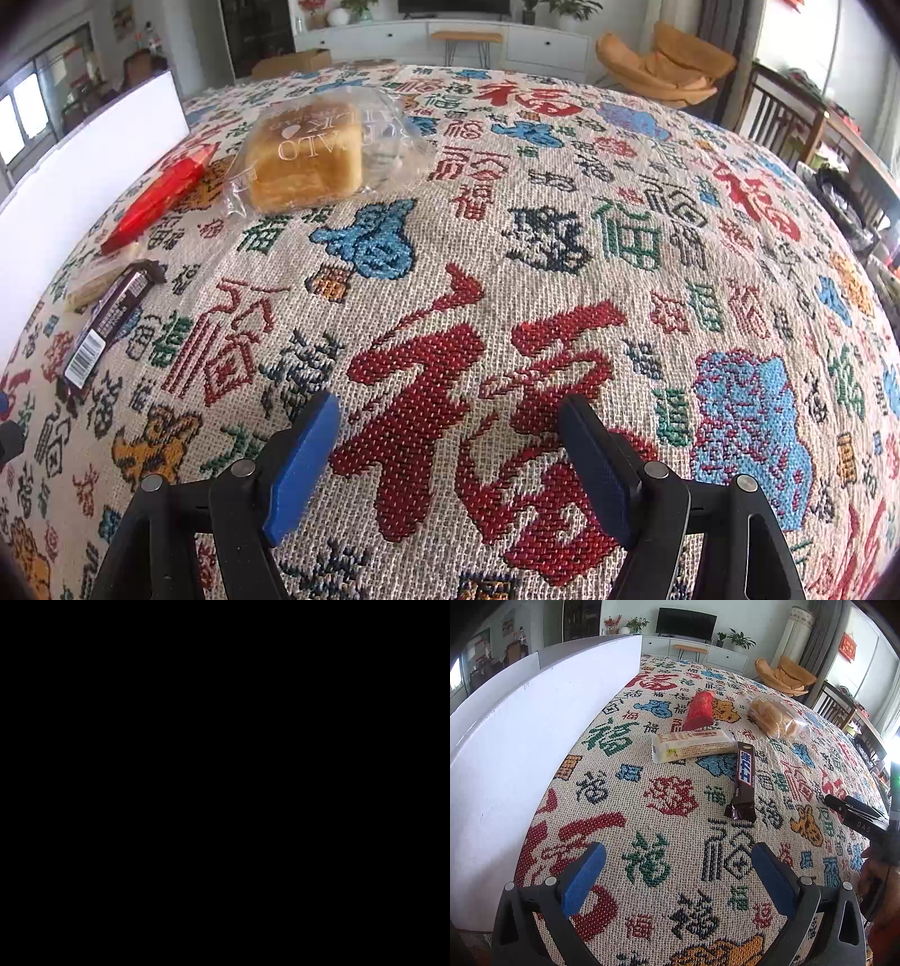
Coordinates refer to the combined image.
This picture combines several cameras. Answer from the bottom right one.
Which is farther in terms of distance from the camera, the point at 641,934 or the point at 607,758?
the point at 607,758

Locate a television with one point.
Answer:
[686,621]

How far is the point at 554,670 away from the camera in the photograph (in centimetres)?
9.1

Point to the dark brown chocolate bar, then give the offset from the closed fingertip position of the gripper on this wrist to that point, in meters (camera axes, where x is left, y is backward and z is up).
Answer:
(744, 780), offset (-0.065, -0.028, 0.048)

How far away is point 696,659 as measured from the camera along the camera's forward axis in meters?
2.007

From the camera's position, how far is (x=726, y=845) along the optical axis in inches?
5.46

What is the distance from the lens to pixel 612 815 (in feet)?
0.450

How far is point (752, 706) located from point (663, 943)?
1.084 feet

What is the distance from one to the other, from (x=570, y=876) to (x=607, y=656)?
25.2cm

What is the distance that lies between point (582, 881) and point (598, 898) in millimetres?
42

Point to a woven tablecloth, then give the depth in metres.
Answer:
(669, 797), 0.157 metres

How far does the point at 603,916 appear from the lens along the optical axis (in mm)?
92

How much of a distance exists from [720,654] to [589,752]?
278.1 centimetres

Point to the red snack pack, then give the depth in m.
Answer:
(699, 711), 0.203 m

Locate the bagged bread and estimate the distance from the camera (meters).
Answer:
[773,715], 0.221 meters

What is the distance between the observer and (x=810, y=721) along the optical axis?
1.265ft

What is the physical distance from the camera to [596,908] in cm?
9.4

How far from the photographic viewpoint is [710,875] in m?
0.123

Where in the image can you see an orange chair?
(784, 675)

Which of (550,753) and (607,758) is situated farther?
(607,758)

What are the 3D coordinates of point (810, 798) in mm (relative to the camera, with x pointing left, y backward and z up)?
(-183, -188, -6)

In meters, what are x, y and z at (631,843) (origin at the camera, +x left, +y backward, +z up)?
(0.036, -0.128, -0.038)

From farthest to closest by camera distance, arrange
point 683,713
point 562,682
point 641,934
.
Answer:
point 683,713, point 562,682, point 641,934
